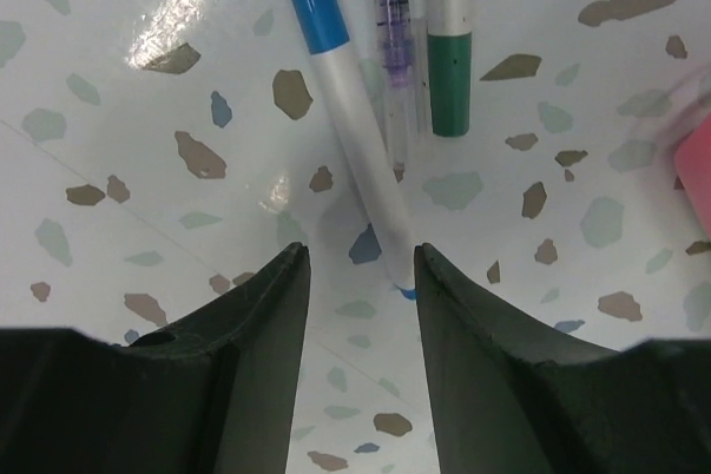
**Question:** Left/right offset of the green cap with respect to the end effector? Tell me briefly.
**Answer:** That's 2.6 cm to the right.

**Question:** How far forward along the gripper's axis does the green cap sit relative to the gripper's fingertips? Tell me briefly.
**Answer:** Still 3.6 cm.

